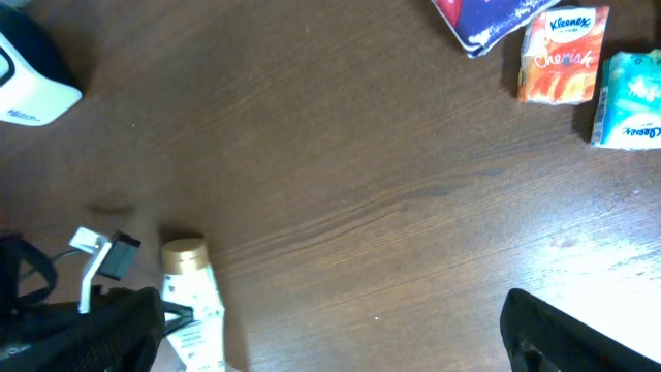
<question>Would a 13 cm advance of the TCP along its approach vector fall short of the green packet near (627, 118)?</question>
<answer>yes</answer>
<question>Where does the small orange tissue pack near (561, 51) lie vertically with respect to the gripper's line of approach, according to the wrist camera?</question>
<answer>up 5.8 cm</answer>
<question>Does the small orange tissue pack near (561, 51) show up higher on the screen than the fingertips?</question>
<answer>yes</answer>
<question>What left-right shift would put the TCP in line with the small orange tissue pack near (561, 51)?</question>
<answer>right 19.4 cm</answer>
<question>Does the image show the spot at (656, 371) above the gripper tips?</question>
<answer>no</answer>
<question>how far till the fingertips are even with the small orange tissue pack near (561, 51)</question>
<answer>22.8 cm</answer>
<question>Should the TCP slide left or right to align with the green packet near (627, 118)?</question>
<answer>right</answer>
